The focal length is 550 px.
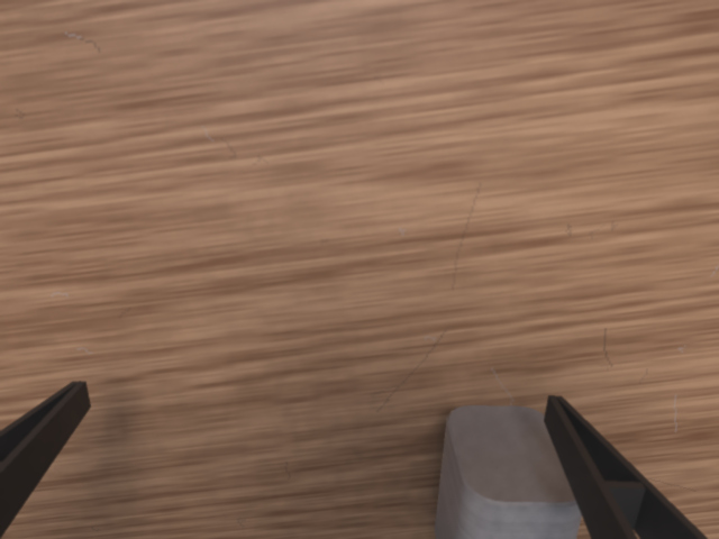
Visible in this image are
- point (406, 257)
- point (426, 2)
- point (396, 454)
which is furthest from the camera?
point (396, 454)

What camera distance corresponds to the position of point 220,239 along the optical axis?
0.447 ft

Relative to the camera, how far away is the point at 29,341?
0.477ft

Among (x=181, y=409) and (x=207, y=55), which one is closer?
(x=207, y=55)

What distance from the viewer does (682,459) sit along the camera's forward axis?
164 millimetres

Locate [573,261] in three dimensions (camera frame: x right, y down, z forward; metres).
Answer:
(0.054, -0.002, 0.140)

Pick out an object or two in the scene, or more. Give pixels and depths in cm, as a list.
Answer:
- plug (502, 477): 12.8 cm

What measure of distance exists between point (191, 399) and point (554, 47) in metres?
0.127

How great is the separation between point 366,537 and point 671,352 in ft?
0.344

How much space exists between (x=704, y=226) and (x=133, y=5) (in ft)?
0.466

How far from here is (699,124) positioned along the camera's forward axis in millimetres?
128

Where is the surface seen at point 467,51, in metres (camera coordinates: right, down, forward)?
(0.024, -0.048, 0.121)

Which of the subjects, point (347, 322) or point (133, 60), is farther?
point (347, 322)

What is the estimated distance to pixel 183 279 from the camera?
0.459 ft

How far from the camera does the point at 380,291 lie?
14.2 cm

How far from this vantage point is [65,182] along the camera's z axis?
0.130 m

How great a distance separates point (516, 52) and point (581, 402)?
0.314 ft

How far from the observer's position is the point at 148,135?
12.7 cm
